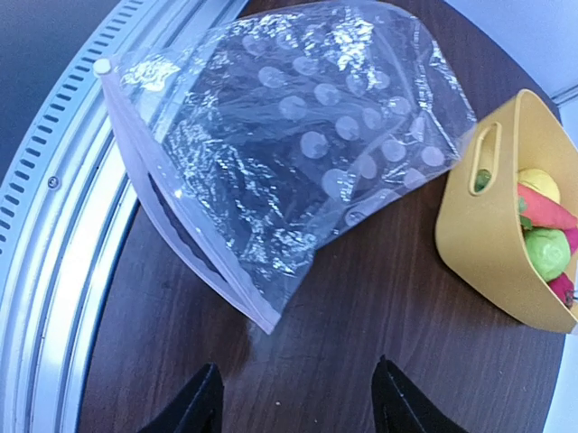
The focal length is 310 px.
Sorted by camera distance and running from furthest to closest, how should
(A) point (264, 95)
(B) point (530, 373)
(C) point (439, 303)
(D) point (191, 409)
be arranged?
1. (B) point (530, 373)
2. (C) point (439, 303)
3. (A) point (264, 95)
4. (D) point (191, 409)

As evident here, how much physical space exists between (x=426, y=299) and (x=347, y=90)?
230 mm

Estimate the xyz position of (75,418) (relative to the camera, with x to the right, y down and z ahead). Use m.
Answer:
(-0.177, 0.165, 0.165)

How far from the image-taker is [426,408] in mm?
60

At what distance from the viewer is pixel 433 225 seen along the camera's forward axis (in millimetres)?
306

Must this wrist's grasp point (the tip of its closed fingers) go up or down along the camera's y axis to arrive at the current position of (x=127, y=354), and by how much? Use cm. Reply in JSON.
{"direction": "down", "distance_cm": 5.2}

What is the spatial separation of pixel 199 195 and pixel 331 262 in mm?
125

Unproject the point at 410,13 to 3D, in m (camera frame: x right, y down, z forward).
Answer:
(0.182, -0.314, 0.382)

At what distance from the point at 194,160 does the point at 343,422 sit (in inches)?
10.58

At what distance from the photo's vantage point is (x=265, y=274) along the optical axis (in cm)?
24.0

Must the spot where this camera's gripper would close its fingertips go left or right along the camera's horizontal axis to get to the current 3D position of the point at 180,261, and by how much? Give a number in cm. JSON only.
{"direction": "left", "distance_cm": 8.8}

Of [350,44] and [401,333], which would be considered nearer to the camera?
[401,333]

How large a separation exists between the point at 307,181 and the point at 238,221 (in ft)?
0.231

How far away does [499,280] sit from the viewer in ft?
0.779

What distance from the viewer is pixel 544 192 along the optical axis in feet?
0.937

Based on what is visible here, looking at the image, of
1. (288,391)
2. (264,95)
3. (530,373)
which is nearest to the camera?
(288,391)

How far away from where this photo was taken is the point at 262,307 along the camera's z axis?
192 mm

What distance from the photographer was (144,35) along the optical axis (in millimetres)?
243

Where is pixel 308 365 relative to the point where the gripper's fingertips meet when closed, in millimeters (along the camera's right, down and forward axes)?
(11, 73, 145)

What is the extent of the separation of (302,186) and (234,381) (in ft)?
0.568

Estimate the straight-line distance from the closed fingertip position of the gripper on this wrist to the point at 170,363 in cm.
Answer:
15.9

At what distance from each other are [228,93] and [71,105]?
147 millimetres

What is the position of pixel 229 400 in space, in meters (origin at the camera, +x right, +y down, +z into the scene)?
(-0.051, 0.149, 0.211)

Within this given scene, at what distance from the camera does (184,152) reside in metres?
0.239

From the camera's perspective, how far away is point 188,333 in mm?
213

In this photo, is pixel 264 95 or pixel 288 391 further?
pixel 264 95

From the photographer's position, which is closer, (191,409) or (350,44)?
(191,409)
